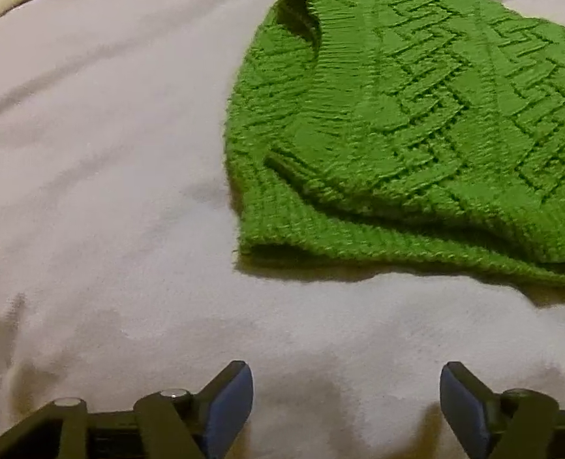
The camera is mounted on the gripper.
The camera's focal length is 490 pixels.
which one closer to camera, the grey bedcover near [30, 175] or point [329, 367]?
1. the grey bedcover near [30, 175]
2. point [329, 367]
2. point [329, 367]
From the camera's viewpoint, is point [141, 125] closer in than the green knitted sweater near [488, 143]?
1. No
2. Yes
1. No
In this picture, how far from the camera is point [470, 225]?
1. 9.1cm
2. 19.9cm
2. 19.9cm
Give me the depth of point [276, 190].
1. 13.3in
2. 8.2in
2. 8.2in
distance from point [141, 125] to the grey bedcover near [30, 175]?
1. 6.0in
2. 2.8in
2. 2.8in
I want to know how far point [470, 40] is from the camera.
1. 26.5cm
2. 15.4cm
1. 26.5cm
